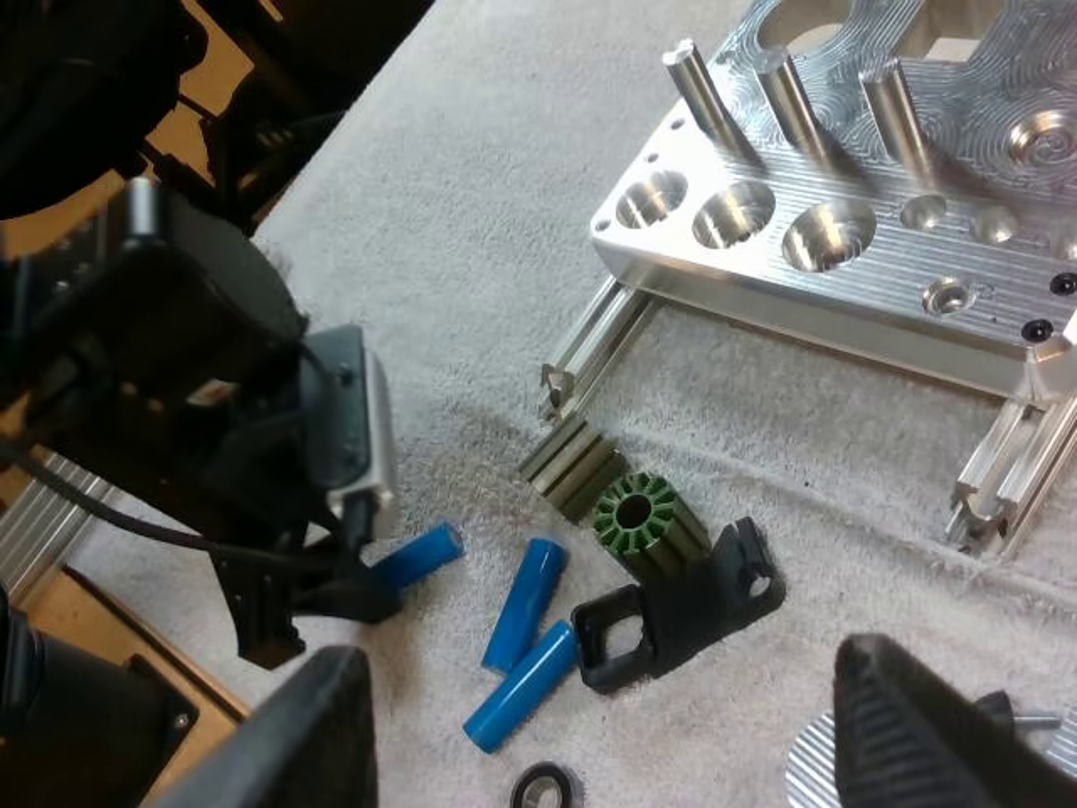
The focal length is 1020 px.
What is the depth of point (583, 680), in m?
0.433
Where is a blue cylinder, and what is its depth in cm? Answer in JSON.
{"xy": [541, 672], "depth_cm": 45.2}
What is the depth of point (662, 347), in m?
0.538
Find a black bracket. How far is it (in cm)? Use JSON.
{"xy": [724, 593], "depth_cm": 42.9}
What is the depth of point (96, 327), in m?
0.362
